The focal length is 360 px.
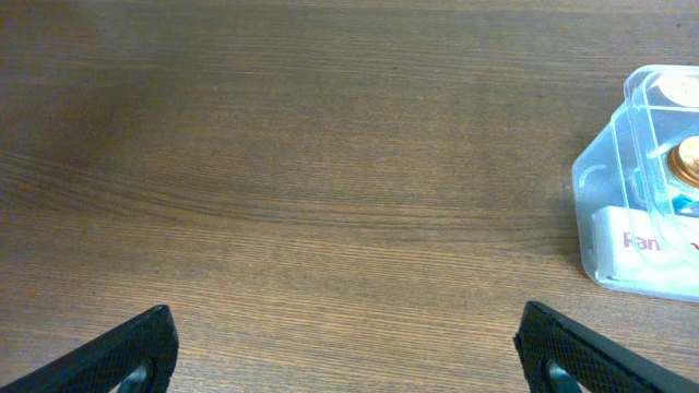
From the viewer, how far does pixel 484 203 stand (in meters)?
0.30

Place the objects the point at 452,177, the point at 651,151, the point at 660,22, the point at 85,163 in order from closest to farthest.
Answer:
the point at 651,151, the point at 452,177, the point at 85,163, the point at 660,22

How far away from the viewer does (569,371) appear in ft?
0.24

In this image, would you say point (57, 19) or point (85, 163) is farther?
point (57, 19)

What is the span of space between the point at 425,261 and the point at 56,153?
0.38m

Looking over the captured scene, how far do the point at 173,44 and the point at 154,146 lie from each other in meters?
0.15

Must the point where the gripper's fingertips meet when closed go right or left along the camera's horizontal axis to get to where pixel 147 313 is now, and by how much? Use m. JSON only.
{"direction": "left", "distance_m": 0.048}

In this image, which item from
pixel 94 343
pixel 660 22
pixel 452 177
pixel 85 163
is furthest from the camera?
pixel 660 22

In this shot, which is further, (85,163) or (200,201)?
(85,163)

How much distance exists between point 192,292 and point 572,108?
0.39 meters

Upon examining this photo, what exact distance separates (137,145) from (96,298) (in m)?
0.15

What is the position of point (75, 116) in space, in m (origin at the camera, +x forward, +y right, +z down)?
(0.379, -0.297, -0.088)

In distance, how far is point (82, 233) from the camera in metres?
0.32

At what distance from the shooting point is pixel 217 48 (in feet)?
1.34

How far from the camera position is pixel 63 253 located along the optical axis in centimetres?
31.2

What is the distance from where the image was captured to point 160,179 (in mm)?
337

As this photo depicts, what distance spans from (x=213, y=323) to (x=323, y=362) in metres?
0.09

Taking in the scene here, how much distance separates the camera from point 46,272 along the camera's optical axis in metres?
0.31

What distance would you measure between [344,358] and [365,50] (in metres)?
0.31

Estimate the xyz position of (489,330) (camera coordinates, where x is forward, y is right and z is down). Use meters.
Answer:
(0.262, 0.104, 0.098)

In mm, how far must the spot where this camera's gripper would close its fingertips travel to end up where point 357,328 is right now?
186

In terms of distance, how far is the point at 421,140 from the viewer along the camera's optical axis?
1.101 ft

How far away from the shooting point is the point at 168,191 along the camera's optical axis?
33.1 cm

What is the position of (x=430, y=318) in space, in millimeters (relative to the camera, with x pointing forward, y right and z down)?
(269, 61, 91)

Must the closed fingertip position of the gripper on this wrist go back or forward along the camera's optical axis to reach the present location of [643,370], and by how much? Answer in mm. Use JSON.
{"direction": "back", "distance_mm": 35}

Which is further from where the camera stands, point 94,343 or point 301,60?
point 301,60

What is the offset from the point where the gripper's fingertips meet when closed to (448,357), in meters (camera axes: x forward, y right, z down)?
(0.161, 0.072, 0.082)
